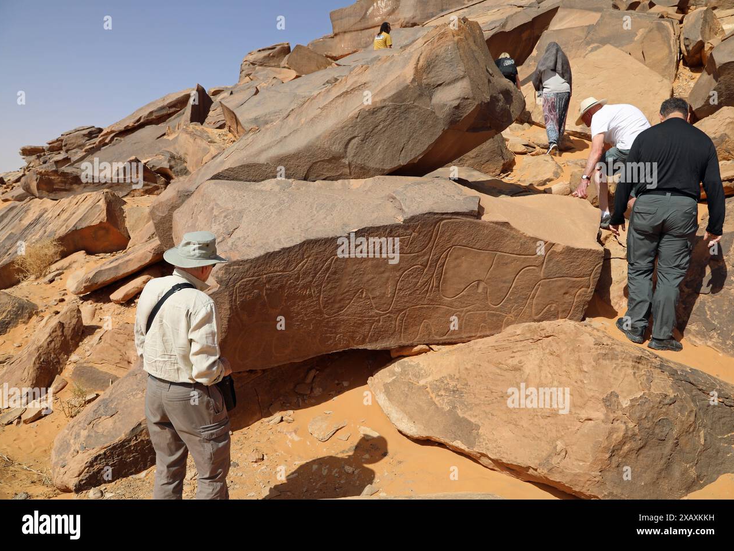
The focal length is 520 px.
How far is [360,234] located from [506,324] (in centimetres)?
152

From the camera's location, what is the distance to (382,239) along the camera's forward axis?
12.8 feet

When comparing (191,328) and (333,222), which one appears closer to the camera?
(191,328)

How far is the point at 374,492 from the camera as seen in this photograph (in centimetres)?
336

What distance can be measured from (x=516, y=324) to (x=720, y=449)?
165 cm

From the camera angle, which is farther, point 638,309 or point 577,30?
point 577,30

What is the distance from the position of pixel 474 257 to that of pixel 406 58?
2093mm

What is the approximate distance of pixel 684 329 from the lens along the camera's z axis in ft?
14.3

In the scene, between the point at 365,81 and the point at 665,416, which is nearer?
the point at 665,416

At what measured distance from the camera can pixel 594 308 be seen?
4734 mm

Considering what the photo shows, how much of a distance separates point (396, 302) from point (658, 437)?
197 centimetres

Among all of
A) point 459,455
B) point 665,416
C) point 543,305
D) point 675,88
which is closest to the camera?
point 665,416

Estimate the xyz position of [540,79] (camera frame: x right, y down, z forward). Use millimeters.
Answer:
(2630, -2962, 7877)

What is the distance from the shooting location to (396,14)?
1683 cm

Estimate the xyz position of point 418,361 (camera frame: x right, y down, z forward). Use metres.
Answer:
(0.41, 0.69, 4.18)

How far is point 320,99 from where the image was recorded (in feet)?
17.1

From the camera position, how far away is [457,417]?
3.67m

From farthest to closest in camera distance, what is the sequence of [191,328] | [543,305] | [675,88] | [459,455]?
[675,88] > [543,305] > [459,455] > [191,328]

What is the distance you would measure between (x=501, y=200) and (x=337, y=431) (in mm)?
2482

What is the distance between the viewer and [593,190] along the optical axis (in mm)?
5455

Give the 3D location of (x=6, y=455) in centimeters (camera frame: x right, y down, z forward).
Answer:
(-278, 138, 401)

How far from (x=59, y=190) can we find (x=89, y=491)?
6.81 m

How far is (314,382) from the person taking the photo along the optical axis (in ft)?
14.7
